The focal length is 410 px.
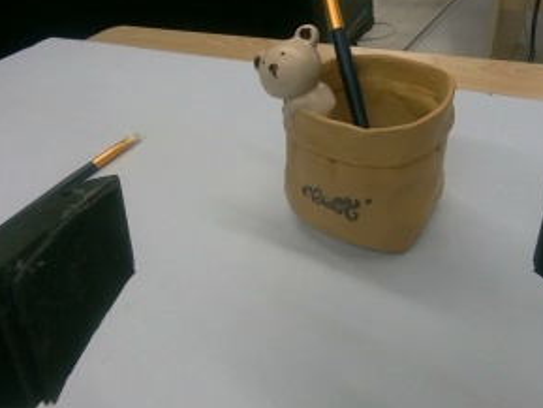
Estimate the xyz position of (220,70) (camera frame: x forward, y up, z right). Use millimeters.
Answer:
(419, 136, -51)

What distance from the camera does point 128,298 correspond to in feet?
0.727

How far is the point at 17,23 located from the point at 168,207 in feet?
3.793

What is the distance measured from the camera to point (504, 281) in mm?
178

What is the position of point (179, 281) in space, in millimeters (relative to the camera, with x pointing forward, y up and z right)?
(223, -41, -49)

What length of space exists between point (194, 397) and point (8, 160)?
0.964ft

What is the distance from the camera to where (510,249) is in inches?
7.51

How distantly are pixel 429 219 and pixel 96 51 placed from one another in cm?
48.8

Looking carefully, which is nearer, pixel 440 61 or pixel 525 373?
pixel 525 373

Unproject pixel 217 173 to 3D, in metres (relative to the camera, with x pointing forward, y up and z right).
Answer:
(0.289, 0.021, -0.037)

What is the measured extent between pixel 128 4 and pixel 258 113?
4.125 feet

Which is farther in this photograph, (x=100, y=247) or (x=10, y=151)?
(x=10, y=151)

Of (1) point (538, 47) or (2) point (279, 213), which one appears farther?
(1) point (538, 47)

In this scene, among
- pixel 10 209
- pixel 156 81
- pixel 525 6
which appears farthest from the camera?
pixel 525 6

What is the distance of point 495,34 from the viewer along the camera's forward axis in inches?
53.59

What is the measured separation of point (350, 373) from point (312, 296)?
4.2cm

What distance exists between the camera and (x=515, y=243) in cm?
19.3

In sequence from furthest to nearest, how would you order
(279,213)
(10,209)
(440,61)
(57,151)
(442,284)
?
(440,61) > (57,151) > (10,209) > (279,213) > (442,284)

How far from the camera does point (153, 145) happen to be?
0.335 m

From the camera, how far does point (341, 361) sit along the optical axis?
17.0 cm

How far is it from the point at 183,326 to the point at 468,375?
12.9 centimetres

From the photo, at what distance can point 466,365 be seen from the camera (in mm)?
156

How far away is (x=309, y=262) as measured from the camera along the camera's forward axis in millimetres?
213
